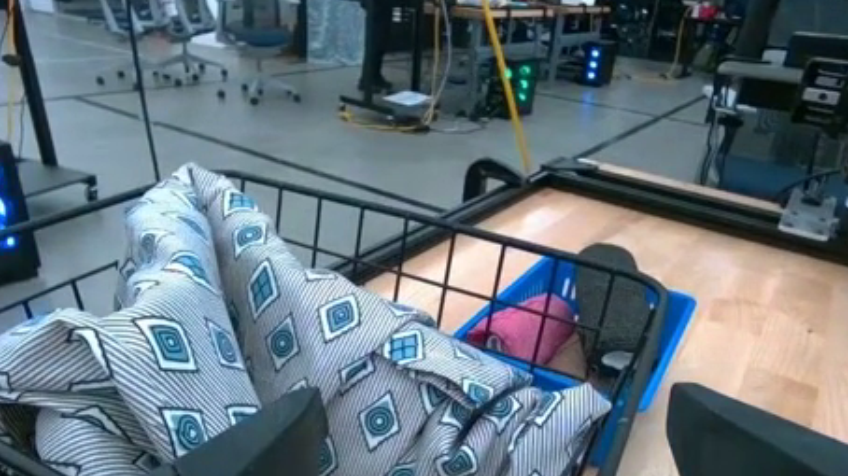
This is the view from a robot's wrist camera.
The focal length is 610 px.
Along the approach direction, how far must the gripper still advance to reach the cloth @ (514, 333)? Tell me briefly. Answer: Estimated 22.9 centimetres.
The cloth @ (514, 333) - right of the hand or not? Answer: yes
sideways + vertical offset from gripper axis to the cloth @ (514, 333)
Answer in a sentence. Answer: Move 3.1 centimetres to the right and 8.3 centimetres down.
